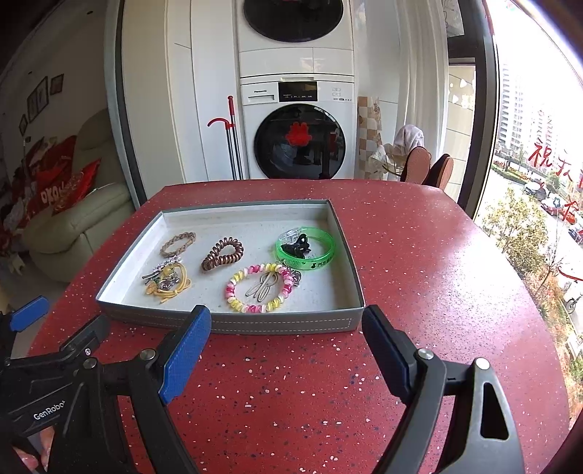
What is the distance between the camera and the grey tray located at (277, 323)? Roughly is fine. About 184 mm
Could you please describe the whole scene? A black gripper with blue parts reaches toward a red speckled table, where a tray holds hair ties, a beaded bracelet and other small items. Behind the table are a white front-loading machine, tall white cabinets and brown chair backs. A sofa with red cushions is on the left, and a window on the right looks out on trees and buildings.
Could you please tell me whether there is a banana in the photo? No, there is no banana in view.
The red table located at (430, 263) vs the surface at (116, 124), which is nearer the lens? The red table located at (430, 263)
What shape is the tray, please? Rectangular with rounded corners
